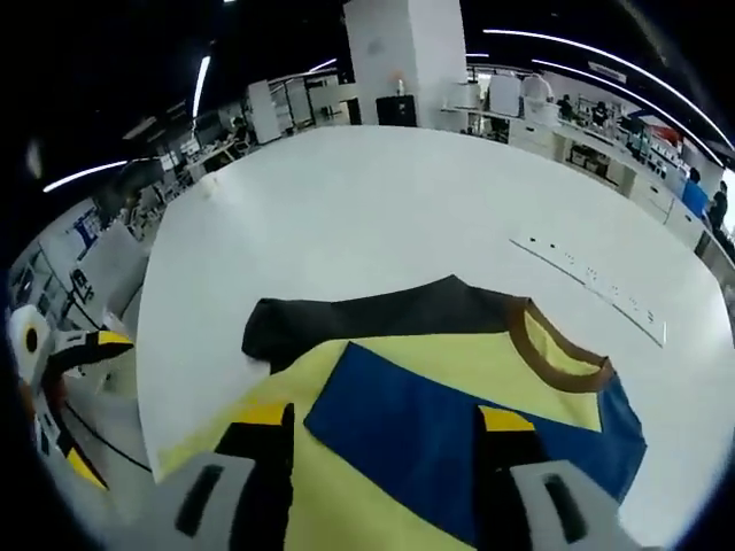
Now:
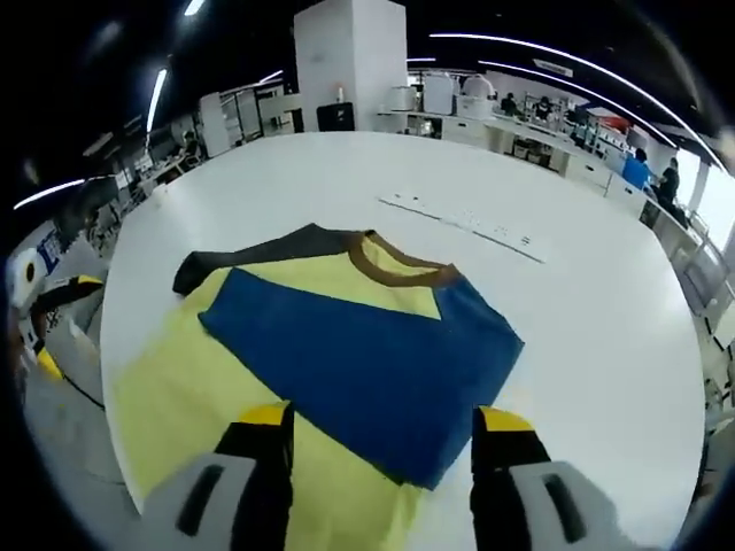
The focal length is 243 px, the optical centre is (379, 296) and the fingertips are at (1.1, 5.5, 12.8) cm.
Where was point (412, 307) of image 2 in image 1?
[582, 419]
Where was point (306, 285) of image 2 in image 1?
[464, 382]
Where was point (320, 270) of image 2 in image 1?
[481, 361]
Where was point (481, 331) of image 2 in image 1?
[626, 441]
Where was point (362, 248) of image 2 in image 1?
[526, 331]
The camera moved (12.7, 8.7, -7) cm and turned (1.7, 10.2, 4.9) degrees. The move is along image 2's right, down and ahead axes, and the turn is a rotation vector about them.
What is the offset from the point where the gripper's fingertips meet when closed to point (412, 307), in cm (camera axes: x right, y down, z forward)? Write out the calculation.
Same point in image 1: (582, 419)
Lens distortion: too large to triangulate
Estimated depth: about 23.3 cm
Right of the camera = (x - centre x) * depth / focal length = (412 - 379) * 23.3 / 243 = 3.2 cm
Down from the camera = (y - centre y) * depth / focal length = (307 - 296) * 23.3 / 243 = 1.1 cm
Offset = (right, down, depth) - fingertips = (3.2, 1.1, 23.3) - (1.1, 5.5, 12.8) = (2.1, -4.4, 10.5) cm
Between the fingers? no
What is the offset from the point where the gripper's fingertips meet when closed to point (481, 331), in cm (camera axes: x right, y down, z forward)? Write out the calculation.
Same point in image 1: (626, 441)
Lens distortion: too large to triangulate
Estimated depth: about 20.7 cm
Right of the camera: about 9.4 cm
Down from the camera: about 3.2 cm
Offset = (right, down, depth) - fingertips = (9.4, 3.2, 20.7) - (1.1, 5.5, 12.8) = (8.3, -2.3, 7.9) cm
Between the fingers? no
